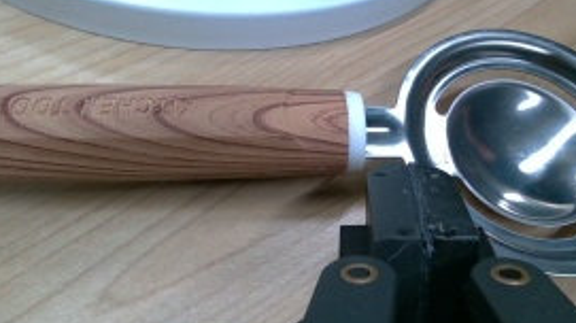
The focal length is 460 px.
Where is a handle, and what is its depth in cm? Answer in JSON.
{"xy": [122, 130], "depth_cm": 9.4}
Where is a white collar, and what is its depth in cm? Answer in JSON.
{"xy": [356, 132], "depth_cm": 10.2}
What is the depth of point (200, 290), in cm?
9.8
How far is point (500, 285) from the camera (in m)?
0.064
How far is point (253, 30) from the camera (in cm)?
12.5
